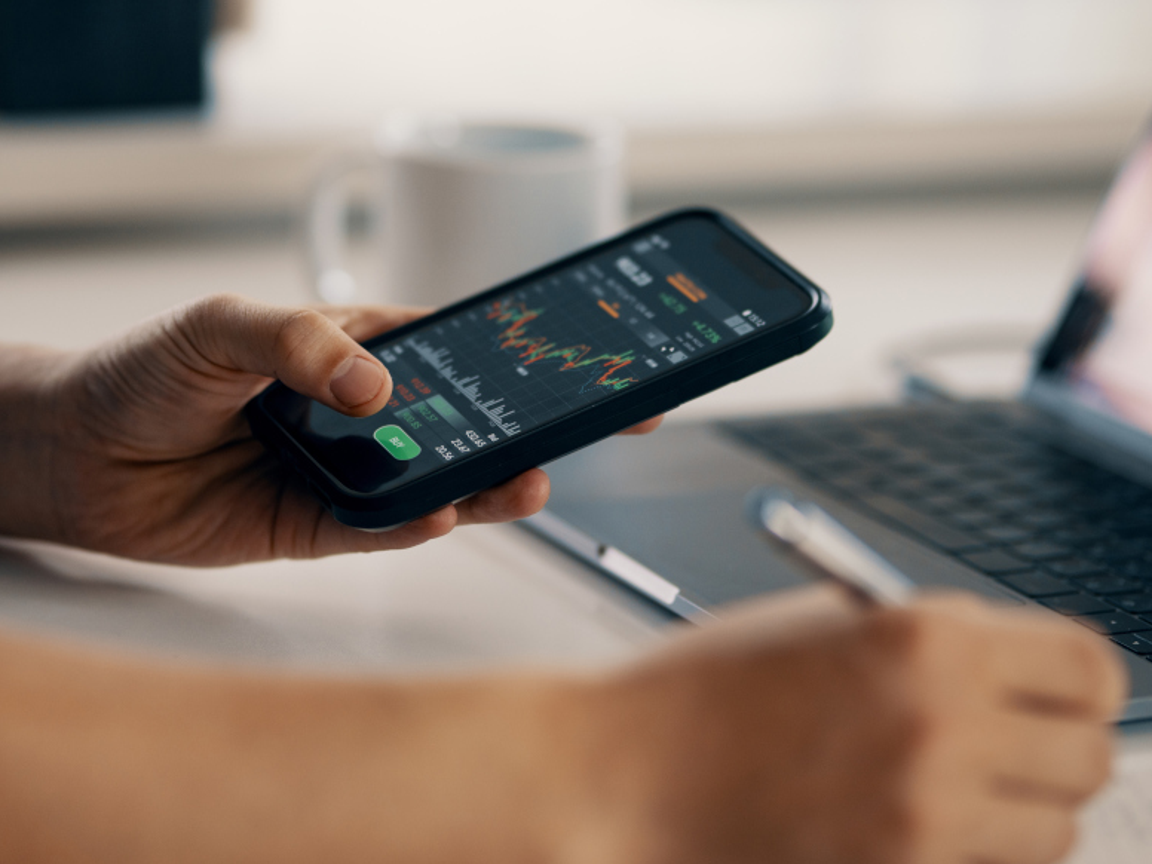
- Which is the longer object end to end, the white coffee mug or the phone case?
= phone case
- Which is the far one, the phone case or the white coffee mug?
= white coffee mug
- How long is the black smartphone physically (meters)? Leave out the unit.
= 0.142
